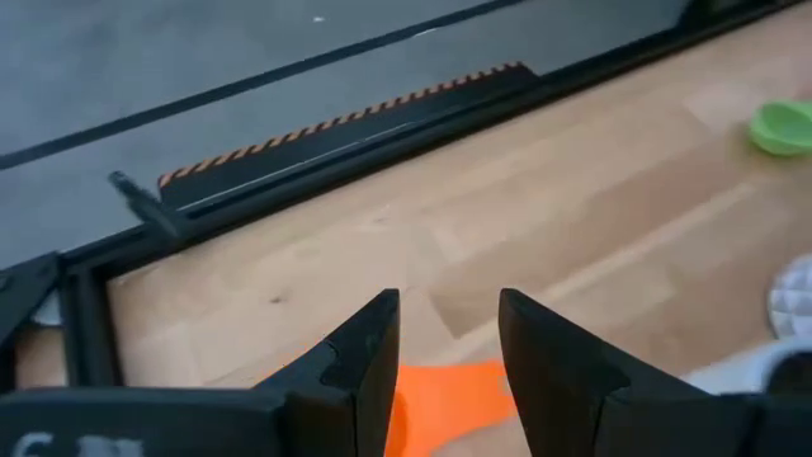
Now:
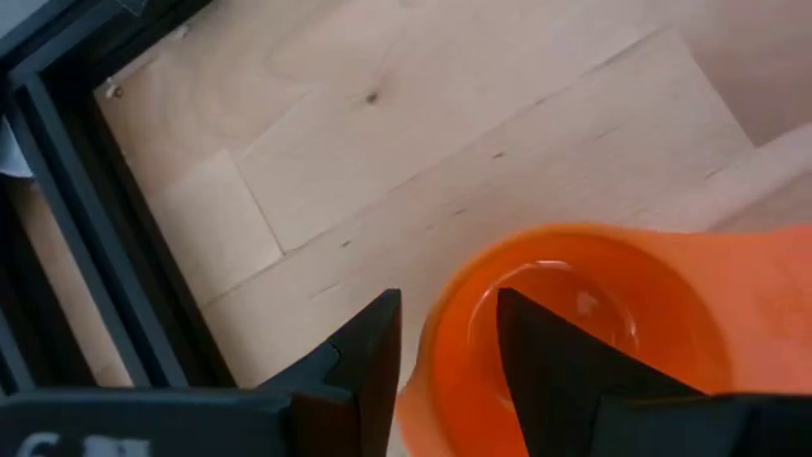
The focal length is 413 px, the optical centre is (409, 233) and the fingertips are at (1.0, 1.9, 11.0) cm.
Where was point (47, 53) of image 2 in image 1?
[100, 259]
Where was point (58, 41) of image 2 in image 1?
[111, 254]
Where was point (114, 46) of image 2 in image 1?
[135, 259]
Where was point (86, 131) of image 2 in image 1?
[102, 302]
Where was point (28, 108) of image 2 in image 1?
[74, 286]
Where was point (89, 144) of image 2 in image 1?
[101, 309]
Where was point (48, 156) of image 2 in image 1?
[77, 314]
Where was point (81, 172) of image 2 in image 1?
[95, 324]
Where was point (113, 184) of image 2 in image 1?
[107, 334]
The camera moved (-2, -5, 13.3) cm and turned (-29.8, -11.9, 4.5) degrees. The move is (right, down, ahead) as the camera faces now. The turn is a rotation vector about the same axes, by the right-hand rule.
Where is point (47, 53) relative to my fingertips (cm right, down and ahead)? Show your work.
Match in image 1: (100, 259)
Lens distortion: small
Without the rotation = (100, 259) rotated by (29.8, 11.9, -4.5) degrees = (192, 62)
Shift in x = 192 - 47 = 145 px
Pixels from centre = 192 - 409 = -217 px
Depth = (focal length · move right - pixels from centre · move ahead) / shift = (413 · (-2) - (-217) · 13.3) / 145 = (-826 - (-2886.1)) / 145 = 2060.1 / 145 = 14.2 cm
Right of the camera ≈ -12.6 cm
Down from the camera ≈ -6.3 cm
From the fingertips = (right, down, depth) - fingertips = (-12.6, -6.3, 14.2) - (1.0, 1.9, 11.0) = (-13.6, -8.2, 3.2) cm
Would closing now pinch that exact spot? no
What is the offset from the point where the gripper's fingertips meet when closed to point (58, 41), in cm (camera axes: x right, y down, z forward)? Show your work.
Match in image 1: (111, 254)
Lens distortion: small
Without the rotation = (111, 254) rotated by (29.8, 11.9, -4.5) degrees = (200, 56)
Shift in x = 200 - 58 = 142 px
Pixels from centre = 200 - 409 = -209 px
Depth = (focal length · move right - pixels from centre · move ahead) / shift = (413 · (-2) - (-209) · 13.3) / 142 = (-826 - (-2779.7)) / 142 = 1953.7 / 142 = 13.8 cm
Right of the camera ≈ -11.9 cm
Down from the camera ≈ -6.5 cm
From the fingertips = (right, down, depth) - fingertips = (-11.9, -6.5, 13.8) - (1.0, 1.9, 11.0) = (-12.9, -8.4, 2.8) cm
Would closing now pinch that exact spot? no
